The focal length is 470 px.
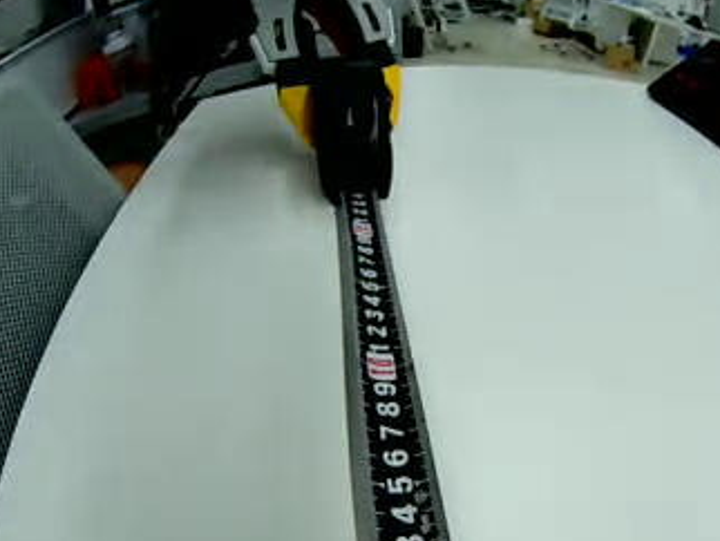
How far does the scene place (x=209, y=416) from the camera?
0.173 meters

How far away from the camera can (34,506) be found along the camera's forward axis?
145 millimetres

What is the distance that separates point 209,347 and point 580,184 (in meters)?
0.261

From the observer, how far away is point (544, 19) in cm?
412.5

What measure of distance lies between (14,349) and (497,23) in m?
5.408

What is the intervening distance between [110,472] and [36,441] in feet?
0.177

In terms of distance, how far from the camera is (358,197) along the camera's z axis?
28.7cm

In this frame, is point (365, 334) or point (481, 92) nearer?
point (365, 334)

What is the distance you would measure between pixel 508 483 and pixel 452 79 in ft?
1.678

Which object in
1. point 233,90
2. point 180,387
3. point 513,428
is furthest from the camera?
point 233,90

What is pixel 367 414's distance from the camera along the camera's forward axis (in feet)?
0.528

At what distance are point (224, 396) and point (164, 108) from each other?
1.101 m

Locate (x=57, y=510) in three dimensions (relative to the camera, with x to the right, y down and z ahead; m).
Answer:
(-0.126, 0.084, 0.143)

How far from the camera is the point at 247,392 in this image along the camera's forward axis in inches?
7.15

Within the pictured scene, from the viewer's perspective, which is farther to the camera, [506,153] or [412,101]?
[412,101]

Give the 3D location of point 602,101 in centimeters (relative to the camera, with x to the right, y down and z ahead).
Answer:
(26.6, -21.2, 47.6)

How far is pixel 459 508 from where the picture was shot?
5.25 inches

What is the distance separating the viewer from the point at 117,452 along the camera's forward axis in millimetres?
163

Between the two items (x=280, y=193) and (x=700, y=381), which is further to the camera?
(x=280, y=193)

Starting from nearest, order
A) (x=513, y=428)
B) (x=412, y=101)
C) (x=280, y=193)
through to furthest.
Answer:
(x=513, y=428)
(x=280, y=193)
(x=412, y=101)

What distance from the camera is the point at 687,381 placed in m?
0.161

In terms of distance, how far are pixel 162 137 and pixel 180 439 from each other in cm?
115.2

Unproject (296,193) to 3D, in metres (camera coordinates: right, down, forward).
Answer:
(-0.044, -0.054, 0.325)
